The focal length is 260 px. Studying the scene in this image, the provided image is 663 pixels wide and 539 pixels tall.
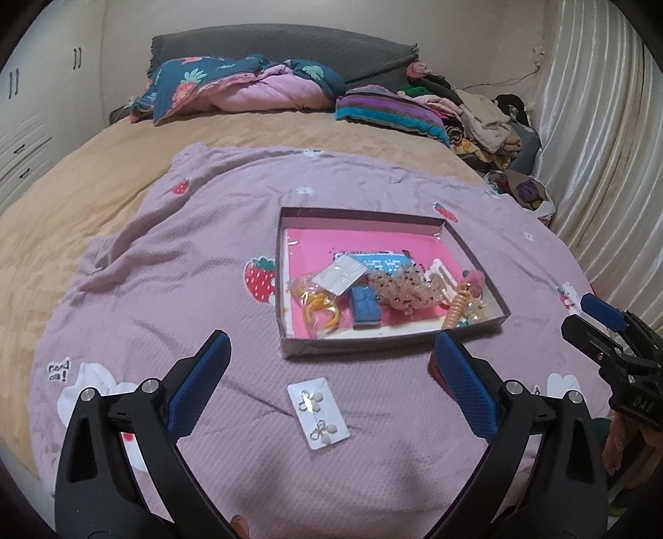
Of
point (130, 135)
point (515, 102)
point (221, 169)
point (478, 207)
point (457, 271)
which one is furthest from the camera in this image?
point (515, 102)

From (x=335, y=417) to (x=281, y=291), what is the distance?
0.519 feet

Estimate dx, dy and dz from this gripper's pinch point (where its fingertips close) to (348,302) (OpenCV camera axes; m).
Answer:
(0.020, 0.010, 0.163)

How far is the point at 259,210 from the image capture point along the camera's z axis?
0.41 metres

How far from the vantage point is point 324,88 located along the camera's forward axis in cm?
106.9

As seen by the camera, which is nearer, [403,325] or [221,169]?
[403,325]

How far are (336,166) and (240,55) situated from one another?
1.68m

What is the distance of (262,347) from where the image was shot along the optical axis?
0.816ft

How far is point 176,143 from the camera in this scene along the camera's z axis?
0.68 metres

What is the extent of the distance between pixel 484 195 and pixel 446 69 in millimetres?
1835

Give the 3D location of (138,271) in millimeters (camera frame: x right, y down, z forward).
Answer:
(-265, 10, 279)

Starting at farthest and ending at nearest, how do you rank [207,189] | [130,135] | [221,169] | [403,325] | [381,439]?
[130,135] > [221,169] > [207,189] > [403,325] > [381,439]

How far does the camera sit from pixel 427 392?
0.774ft

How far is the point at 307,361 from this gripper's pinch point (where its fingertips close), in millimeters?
133

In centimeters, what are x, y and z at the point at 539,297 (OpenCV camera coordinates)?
(40.6, 6.5, 37.1)

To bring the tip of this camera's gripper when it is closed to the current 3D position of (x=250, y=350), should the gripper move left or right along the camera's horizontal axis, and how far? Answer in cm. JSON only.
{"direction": "left", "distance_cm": 8.3}

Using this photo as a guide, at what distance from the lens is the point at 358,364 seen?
251 millimetres

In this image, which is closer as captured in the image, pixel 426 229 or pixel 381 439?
pixel 381 439

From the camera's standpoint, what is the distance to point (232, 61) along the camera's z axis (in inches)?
36.53

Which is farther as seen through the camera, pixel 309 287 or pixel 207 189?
pixel 207 189

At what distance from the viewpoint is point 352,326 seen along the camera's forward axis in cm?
28.6

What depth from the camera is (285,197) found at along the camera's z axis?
0.45 meters

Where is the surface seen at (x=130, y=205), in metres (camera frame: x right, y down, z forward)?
(-0.415, -0.121, 0.398)

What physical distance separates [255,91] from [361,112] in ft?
1.69

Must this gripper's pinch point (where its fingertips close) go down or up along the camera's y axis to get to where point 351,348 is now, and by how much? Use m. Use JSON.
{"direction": "down", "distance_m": 0.048}

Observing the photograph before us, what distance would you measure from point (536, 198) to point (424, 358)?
166.8 centimetres

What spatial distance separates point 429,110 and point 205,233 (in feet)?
4.35
